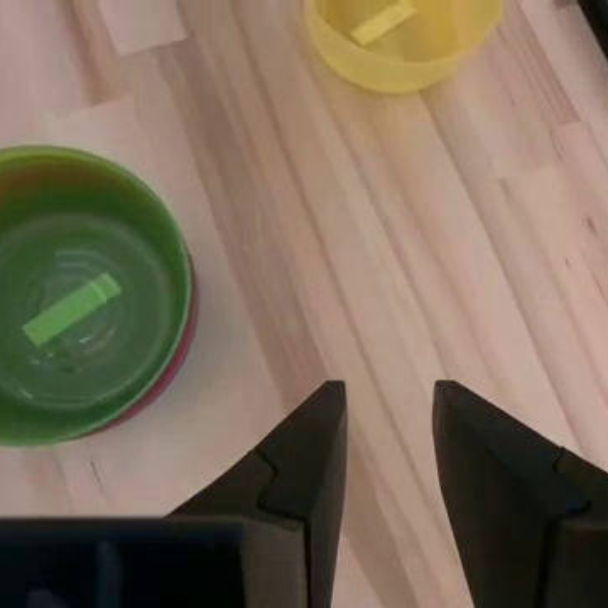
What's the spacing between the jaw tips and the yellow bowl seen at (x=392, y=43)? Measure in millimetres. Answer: Estimated at 302 mm.
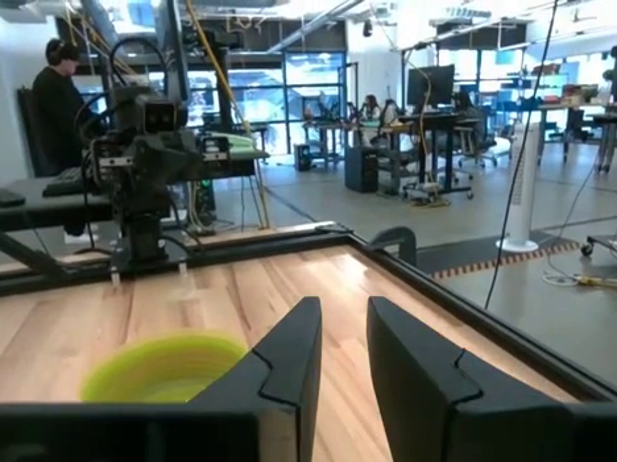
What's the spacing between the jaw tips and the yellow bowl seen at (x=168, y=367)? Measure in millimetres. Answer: Estimated at 289 mm.
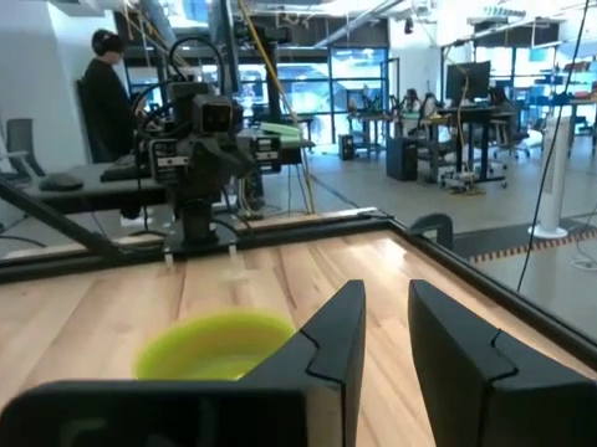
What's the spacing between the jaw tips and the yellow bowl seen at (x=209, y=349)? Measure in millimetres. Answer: Estimated at 291 mm.
